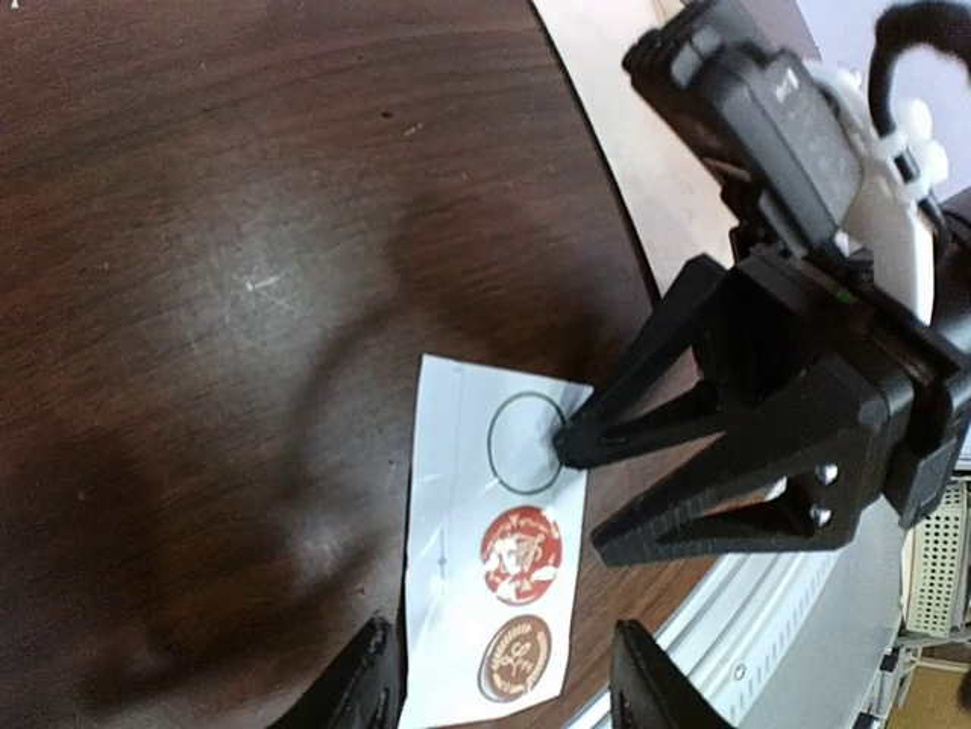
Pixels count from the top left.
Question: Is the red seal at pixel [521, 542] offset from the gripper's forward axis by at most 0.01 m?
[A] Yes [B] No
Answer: [B] No

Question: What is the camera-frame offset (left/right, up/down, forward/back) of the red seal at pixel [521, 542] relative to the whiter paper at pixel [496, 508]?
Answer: Right by 0.008 m, then down by 0.013 m, then forward by 0.004 m

